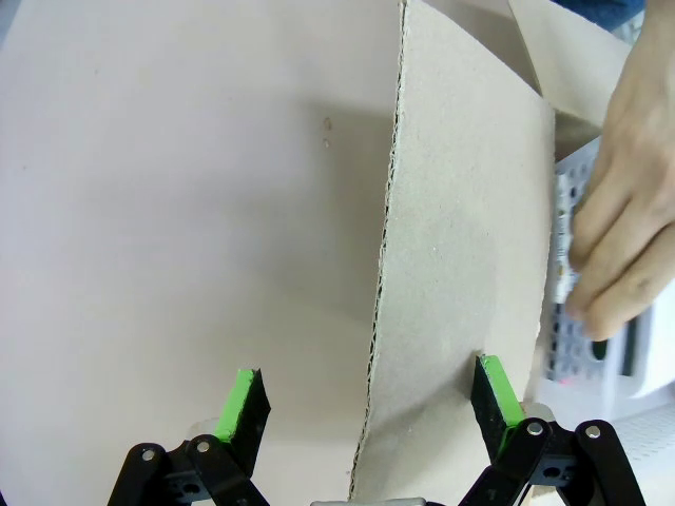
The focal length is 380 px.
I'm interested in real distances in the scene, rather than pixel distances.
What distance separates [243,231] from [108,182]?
0.11m

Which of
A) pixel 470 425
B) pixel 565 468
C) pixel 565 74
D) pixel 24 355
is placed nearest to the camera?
pixel 565 468

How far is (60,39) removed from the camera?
223 mm

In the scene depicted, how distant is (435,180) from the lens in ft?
0.39

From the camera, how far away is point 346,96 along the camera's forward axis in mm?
263

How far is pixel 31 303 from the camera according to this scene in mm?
236

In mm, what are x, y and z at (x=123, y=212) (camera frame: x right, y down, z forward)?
(-153, -33, 244)

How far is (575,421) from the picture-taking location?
0.30m

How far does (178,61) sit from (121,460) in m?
0.32

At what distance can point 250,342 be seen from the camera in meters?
0.26

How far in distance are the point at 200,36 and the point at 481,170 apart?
0.23m

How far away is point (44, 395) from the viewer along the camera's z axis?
241 mm

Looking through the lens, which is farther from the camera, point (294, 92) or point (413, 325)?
point (294, 92)

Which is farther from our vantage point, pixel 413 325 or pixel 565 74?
pixel 565 74

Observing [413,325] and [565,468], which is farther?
[413,325]

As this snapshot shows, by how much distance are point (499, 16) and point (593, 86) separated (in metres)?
0.13

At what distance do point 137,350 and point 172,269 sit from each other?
68 mm

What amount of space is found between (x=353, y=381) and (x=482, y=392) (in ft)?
0.53

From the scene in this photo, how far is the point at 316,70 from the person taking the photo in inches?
10.17

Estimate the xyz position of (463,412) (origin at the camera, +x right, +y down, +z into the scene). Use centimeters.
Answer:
(5.1, 6.2, 14.1)

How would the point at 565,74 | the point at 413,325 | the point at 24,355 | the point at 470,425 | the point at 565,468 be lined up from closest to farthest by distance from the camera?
the point at 565,468 → the point at 413,325 → the point at 470,425 → the point at 565,74 → the point at 24,355

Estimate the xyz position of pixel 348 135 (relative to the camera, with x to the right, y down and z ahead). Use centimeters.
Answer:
(0.8, -8.8, 26.5)

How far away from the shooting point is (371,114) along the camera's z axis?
0.27m
